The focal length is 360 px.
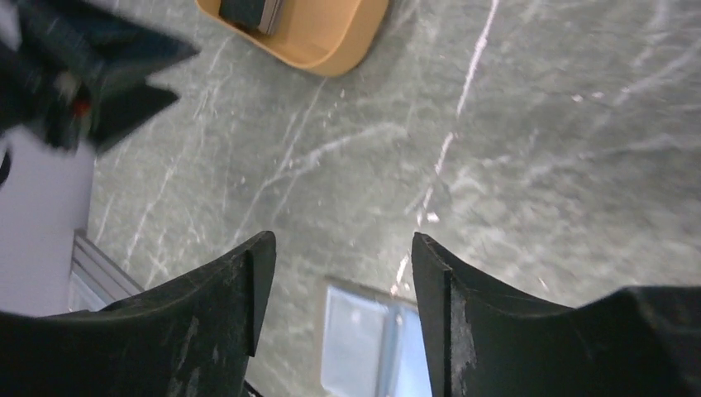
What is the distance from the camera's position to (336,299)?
0.312m

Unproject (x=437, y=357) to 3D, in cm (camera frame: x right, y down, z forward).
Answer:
(2.4, 4.7, 10.5)

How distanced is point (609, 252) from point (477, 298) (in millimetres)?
189

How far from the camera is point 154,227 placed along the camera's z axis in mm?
463

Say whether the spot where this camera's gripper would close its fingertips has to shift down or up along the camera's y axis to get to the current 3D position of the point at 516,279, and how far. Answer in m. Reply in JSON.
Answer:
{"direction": "down", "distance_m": 0.038}

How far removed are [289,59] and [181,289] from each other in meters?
0.251

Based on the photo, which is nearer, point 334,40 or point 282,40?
point 334,40

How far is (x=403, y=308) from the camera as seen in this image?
0.288m

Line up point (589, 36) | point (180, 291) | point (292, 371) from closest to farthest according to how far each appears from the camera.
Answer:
1. point (180, 291)
2. point (589, 36)
3. point (292, 371)

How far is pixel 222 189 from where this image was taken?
39.2cm

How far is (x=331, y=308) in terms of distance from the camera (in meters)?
0.316

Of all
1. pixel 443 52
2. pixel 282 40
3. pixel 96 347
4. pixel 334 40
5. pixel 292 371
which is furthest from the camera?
pixel 292 371

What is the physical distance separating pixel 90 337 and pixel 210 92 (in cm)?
39.0

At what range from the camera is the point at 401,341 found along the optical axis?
28.4 cm

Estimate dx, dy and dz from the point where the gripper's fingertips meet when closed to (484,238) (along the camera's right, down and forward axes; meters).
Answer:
(0.097, 0.011, 0.105)

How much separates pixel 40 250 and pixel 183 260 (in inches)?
11.66

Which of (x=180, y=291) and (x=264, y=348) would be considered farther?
(x=264, y=348)

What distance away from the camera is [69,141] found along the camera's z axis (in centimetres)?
22.5

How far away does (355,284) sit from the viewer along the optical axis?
1.026ft

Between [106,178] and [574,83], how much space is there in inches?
23.10

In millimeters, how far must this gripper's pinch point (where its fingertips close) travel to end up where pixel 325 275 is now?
188

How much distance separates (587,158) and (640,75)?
0.174 feet

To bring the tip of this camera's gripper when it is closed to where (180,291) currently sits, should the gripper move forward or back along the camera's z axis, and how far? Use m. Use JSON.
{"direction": "back", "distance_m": 0.062}

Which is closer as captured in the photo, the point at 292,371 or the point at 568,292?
the point at 568,292

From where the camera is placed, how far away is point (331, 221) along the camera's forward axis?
32.1 cm

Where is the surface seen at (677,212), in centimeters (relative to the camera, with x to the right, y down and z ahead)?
(18.1, 0.9, 20.0)

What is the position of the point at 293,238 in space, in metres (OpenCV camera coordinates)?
(-0.061, 0.040, 0.345)
